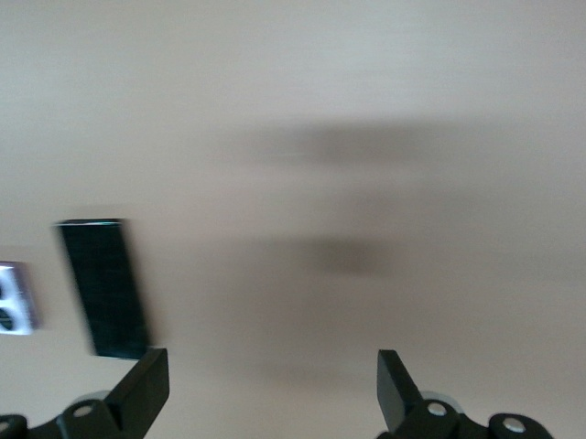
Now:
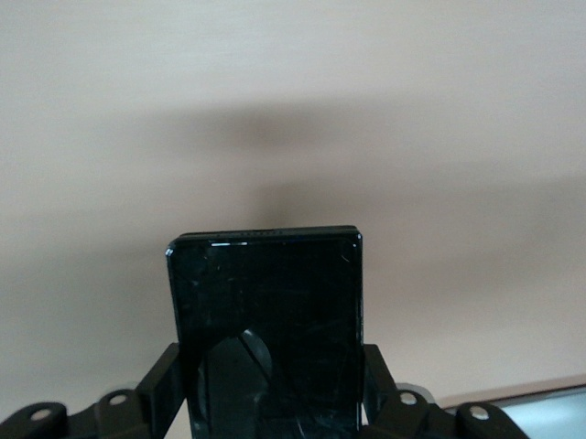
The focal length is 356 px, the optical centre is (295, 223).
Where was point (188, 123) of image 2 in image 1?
[528, 189]
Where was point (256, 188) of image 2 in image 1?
[573, 254]
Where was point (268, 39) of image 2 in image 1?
out of view
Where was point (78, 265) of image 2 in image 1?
[381, 292]
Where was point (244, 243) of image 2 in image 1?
moved
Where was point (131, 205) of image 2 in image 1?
[448, 250]
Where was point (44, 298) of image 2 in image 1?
[342, 313]
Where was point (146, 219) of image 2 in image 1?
[455, 265]
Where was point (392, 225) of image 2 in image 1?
out of view
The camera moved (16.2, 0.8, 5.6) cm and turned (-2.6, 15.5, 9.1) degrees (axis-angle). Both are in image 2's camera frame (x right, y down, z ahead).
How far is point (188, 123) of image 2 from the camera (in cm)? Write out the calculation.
In image 1: (528, 189)
Lens distortion: small
Without the rotation = (528, 189) rotated by (2.6, -15.5, -9.1) degrees = (402, 152)
Disparity in x = 402 − 188 = 214 px
Pixels from centre = 402 − 295 = 107 px
Depth = (focal length × move right − pixels from centre × move ahead) / disparity = (356 × 16.2 − 107 × 5.6) / 214 = (5767.2 − 599.2) / 214 = 5168 / 214 = 24.1 cm
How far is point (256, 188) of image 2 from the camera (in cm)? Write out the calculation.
In image 1: (573, 254)
Lens distortion: small
Without the rotation = (573, 254) rotated by (2.6, -15.5, -9.1) degrees = (443, 204)
Disparity in x = 443 − 256 = 187 px
Pixels from centre = 443 − 295 = 148 px
Depth = (focal length × move right − pixels from centre × move ahead) / disparity = (356 × 16.2 − 148 × 5.6) / 187 = (5767.2 − 828.8) / 187 = 4938.4 / 187 = 26.4 cm
